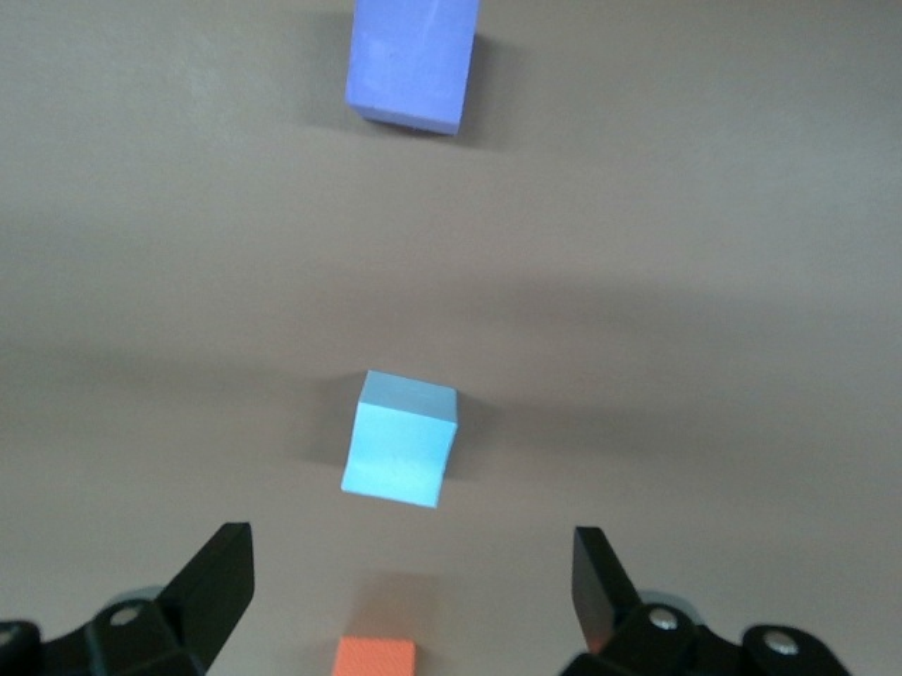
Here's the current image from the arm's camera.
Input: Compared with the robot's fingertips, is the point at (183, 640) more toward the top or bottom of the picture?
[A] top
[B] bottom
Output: B
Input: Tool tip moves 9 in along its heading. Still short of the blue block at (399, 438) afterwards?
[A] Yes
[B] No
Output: B
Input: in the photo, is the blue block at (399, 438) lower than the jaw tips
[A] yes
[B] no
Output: B
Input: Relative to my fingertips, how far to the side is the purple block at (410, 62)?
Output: left: 1.0 cm
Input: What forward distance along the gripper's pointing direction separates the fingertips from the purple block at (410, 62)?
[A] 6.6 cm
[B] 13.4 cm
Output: B
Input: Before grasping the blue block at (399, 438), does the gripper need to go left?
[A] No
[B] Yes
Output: B
